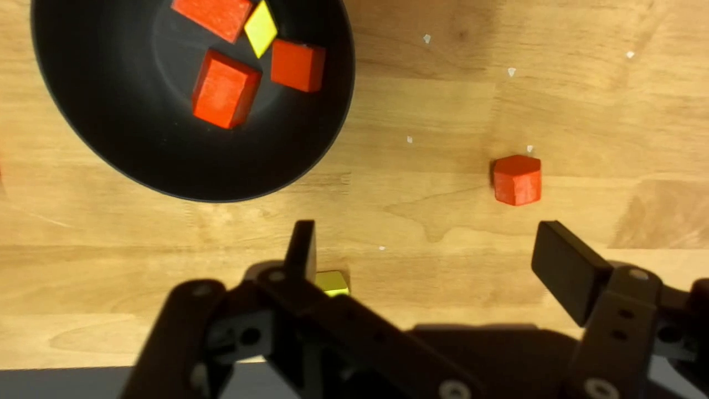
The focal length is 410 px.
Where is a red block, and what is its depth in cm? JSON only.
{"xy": [299, 59], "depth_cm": 26.4}
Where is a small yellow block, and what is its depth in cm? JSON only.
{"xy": [259, 26], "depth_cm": 25.1}
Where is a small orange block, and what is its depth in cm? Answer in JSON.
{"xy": [518, 168], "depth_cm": 32.7}
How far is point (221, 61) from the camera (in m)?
0.259
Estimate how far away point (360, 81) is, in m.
0.305
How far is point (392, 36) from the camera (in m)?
0.293
